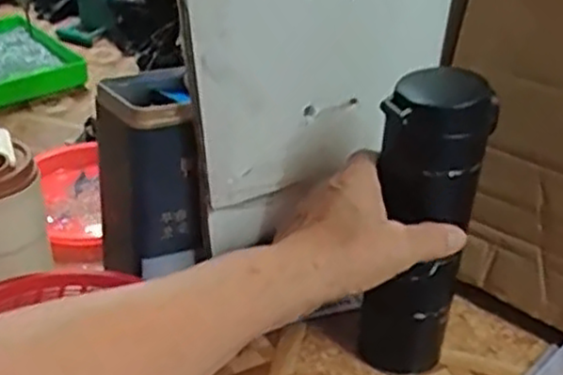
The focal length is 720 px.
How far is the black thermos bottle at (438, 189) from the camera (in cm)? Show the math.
Edges: (444, 65), (413, 374)
Real span ≈ 21.7 cm
Apparent span = √((444 - 413)² + (374 - 65)²) = 311 px
Distance = focal length × real span / apparent span = 720 × 21.7 / 311 = 50.2 cm
